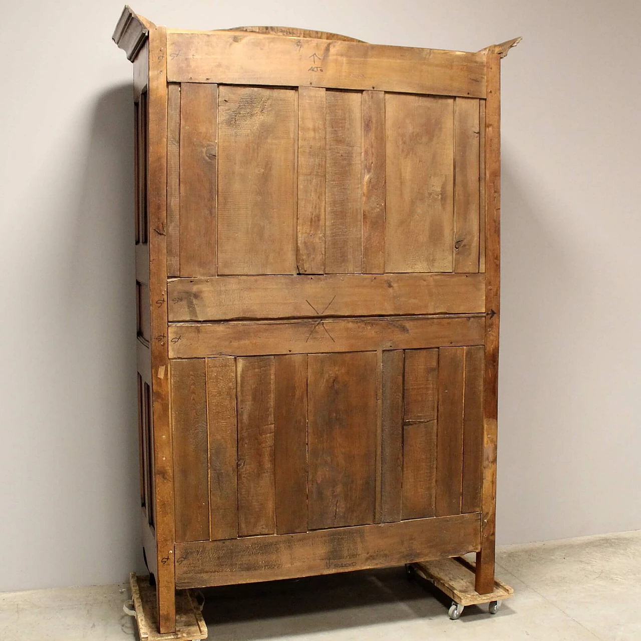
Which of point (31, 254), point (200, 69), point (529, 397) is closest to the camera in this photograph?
point (200, 69)

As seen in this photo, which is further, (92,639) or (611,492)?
(611,492)

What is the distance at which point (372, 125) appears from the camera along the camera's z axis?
7.89ft

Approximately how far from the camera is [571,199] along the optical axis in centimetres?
327

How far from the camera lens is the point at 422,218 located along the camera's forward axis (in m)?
2.49

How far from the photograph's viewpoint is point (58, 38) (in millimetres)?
2689

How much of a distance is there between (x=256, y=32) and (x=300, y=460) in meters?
1.31

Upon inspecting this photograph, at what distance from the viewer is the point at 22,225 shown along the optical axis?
2703mm

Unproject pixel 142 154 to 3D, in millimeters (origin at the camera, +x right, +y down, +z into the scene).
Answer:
(-572, -535, 2521)

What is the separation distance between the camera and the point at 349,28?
295 centimetres

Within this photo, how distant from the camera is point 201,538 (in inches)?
93.0

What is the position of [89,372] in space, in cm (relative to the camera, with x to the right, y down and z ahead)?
(-83, 19, 281)

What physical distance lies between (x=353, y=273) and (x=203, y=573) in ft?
3.36

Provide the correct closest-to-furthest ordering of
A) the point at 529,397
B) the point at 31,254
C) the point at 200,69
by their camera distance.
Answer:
1. the point at 200,69
2. the point at 31,254
3. the point at 529,397

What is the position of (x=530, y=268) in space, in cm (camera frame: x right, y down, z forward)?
(87, -22, 325)

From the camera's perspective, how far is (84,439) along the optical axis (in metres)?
2.82

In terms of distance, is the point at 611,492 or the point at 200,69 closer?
the point at 200,69

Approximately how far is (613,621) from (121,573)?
5.73 feet

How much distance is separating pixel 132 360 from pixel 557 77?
204 cm

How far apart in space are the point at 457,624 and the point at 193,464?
1.08 metres

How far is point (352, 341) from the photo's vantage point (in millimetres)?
2441

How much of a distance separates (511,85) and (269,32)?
1196mm

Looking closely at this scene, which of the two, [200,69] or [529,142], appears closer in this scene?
[200,69]
